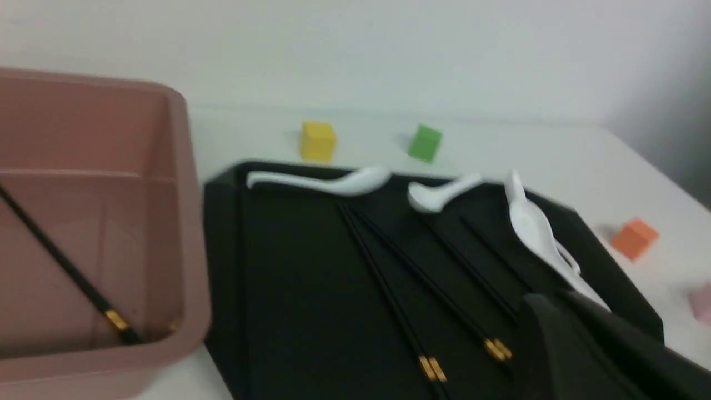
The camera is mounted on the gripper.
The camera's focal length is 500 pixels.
Which is further off, point (350, 312) or point (691, 231)?
point (691, 231)
Point (629, 68) vs point (512, 291), which is nearer the lens?
point (512, 291)
From the viewpoint of this shot, is point (602, 108) under 400mm away? Yes or no?
no
Depth estimate for point (612, 104), please.
about 921mm
Checking: how far is point (612, 104) from point (528, 86)?
about 215mm
From the camera's point of view, is point (528, 86) more than 600mm away? Yes or no?
yes
So how far is point (691, 231) from point (629, 68)?
about 309mm
